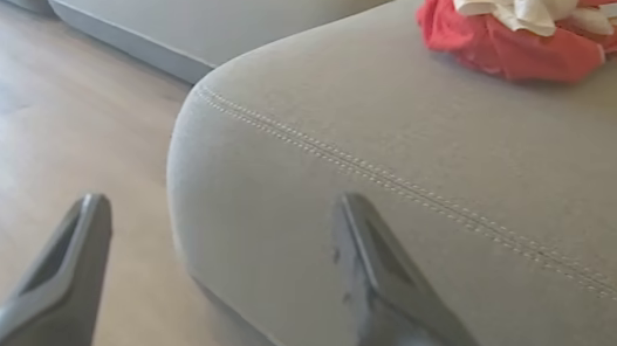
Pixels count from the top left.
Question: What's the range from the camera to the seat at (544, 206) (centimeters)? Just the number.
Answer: 39.5

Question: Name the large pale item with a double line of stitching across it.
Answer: A sofa or padded seat

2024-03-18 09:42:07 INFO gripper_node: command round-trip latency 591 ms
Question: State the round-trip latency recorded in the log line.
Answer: 591 ms

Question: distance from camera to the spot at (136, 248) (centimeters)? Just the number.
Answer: 84.8

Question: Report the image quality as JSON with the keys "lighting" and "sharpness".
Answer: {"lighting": "soft daylight", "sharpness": "slightly blurry"}

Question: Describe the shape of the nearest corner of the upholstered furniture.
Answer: The corner is smoothly rounded.

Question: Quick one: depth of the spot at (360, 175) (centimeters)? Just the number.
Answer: 45.0

